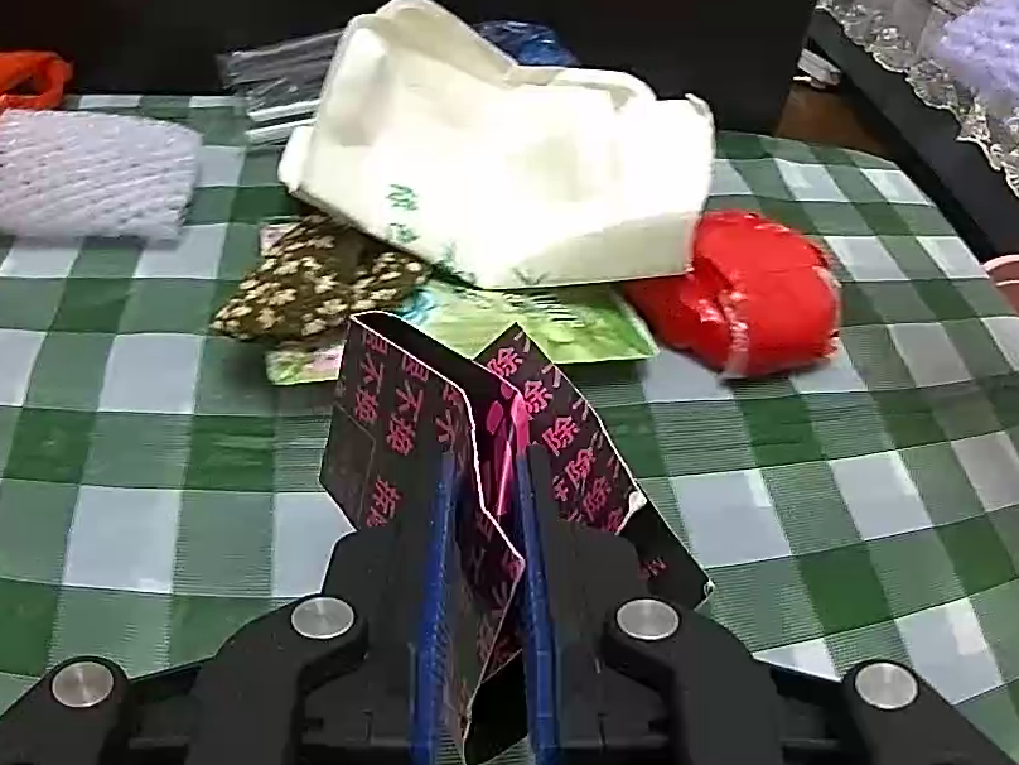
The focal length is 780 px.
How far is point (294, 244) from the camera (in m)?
0.232
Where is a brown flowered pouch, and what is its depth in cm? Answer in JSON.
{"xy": [322, 274], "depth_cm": 22.6}
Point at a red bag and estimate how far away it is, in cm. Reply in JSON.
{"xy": [749, 308], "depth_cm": 24.5}
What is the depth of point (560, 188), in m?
0.266
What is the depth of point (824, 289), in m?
0.258
